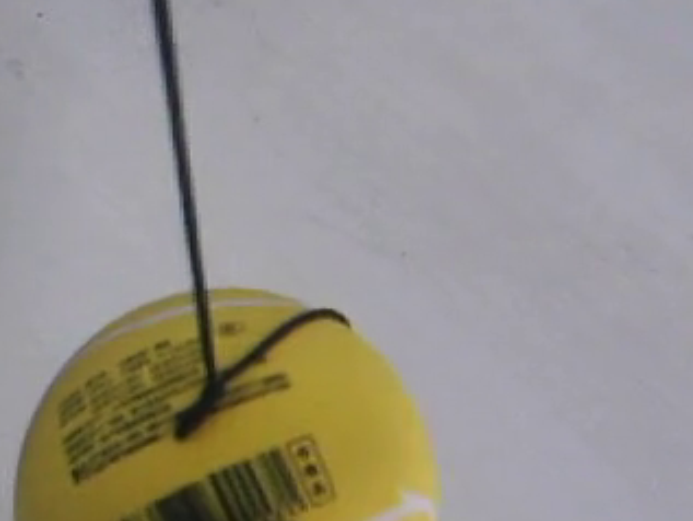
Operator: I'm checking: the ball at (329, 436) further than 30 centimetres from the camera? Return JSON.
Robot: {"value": false}
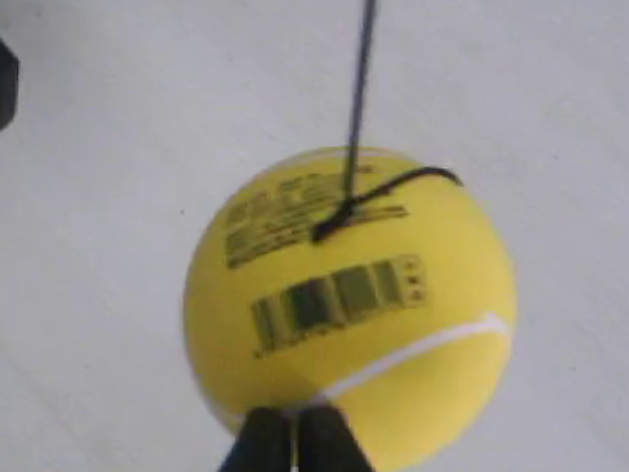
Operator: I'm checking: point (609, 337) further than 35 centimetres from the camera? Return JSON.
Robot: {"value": false}
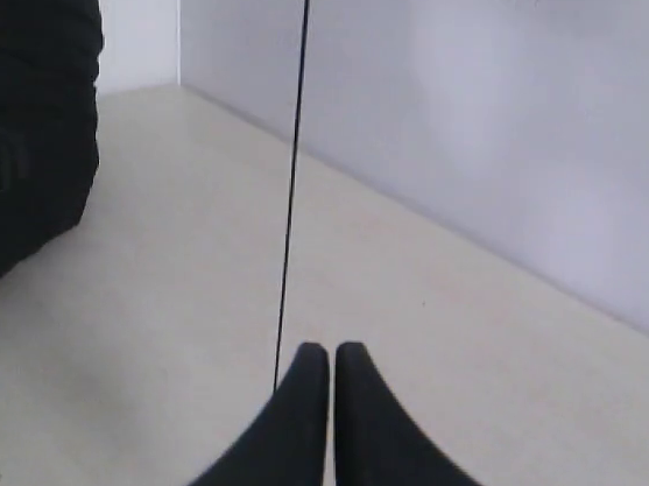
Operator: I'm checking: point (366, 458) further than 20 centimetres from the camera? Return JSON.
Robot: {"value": false}
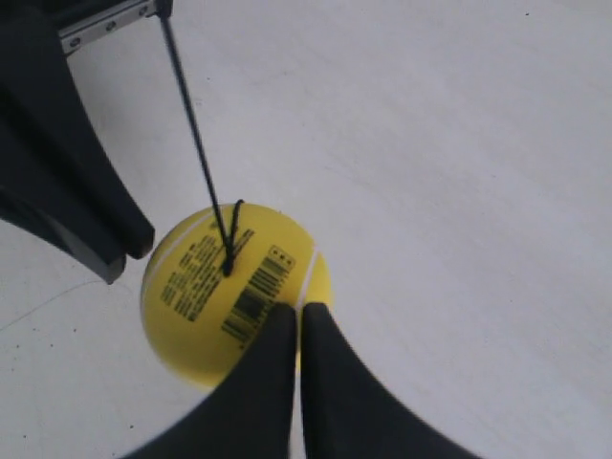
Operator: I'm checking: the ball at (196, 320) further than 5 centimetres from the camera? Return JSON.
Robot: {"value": true}
